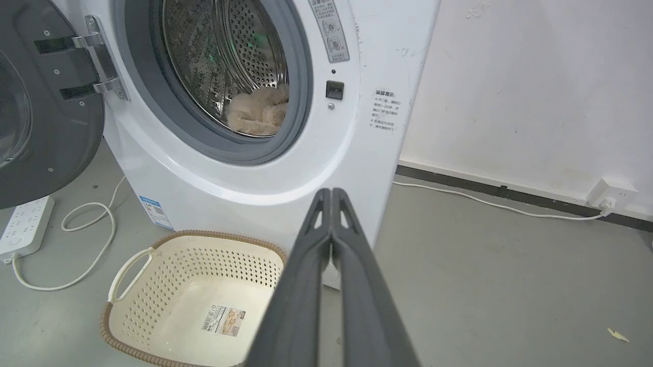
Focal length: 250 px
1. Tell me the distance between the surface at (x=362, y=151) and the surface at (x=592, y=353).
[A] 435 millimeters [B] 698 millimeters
[B] 698 millimeters
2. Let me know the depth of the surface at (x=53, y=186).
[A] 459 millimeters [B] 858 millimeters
[A] 459 millimeters
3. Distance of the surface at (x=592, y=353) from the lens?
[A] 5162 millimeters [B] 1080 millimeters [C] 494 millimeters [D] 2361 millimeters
[C] 494 millimeters
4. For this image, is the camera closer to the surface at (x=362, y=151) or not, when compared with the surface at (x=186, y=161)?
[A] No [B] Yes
[B] Yes
